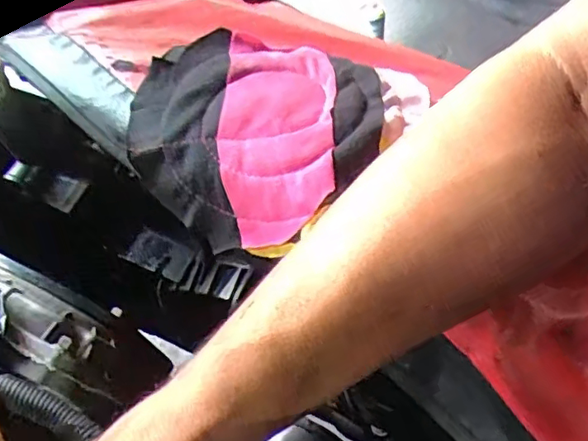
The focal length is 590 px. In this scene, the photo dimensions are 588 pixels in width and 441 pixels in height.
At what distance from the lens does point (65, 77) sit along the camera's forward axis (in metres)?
0.394

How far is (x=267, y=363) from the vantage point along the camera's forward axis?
0.725 ft

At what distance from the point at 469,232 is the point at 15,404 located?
0.243m

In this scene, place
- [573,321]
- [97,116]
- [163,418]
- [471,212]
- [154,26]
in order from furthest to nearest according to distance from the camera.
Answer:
[154,26], [97,116], [573,321], [471,212], [163,418]

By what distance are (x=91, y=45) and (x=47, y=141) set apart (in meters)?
0.084

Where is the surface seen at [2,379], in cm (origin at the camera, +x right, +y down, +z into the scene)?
(-15.2, 8.3, 30.7)

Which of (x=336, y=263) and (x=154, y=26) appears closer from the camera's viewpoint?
(x=336, y=263)

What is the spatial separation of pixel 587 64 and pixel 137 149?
0.242 m

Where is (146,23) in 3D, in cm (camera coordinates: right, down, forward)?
(-11.2, -14.9, 44.8)

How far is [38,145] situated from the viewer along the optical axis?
1.470 ft

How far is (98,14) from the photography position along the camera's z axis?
1.456ft

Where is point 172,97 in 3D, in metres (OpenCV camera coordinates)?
(-0.076, -0.077, 0.370)

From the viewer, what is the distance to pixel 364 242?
0.790 feet

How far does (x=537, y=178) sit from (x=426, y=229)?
54mm

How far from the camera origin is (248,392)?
218mm

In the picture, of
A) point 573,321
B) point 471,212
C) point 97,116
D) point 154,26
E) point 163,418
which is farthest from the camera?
point 154,26

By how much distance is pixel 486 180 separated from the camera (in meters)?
0.244

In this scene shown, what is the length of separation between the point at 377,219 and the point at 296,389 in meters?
0.075

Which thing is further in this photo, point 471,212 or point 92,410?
point 92,410

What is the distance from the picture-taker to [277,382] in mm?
222

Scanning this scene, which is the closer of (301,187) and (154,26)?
(301,187)

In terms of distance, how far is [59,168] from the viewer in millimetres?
476

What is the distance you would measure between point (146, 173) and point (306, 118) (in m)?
0.100
